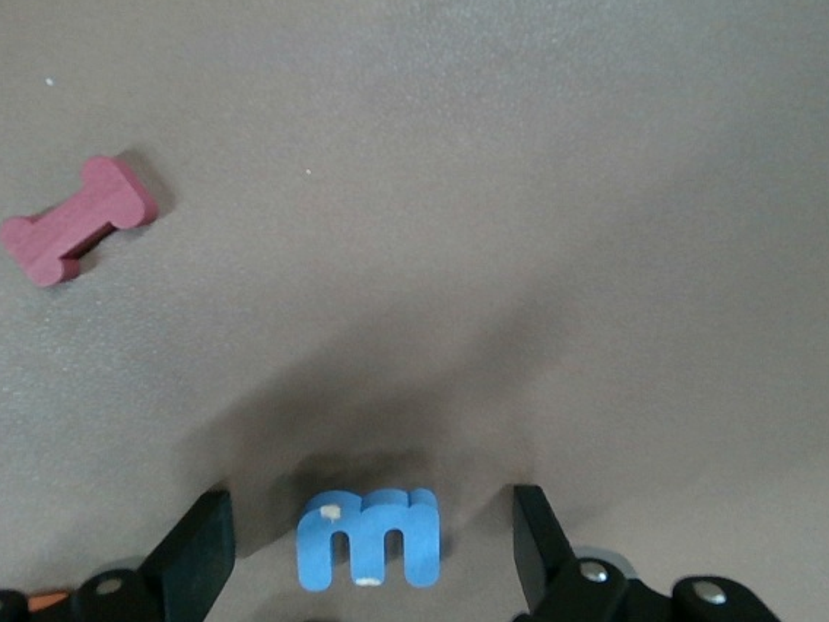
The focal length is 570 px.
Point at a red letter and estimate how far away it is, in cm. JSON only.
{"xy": [79, 219], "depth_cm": 12.5}
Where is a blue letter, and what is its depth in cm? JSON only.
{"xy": [371, 536], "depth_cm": 14.4}
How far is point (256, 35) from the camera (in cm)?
12.7
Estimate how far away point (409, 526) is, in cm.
14.4
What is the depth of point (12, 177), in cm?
13.0
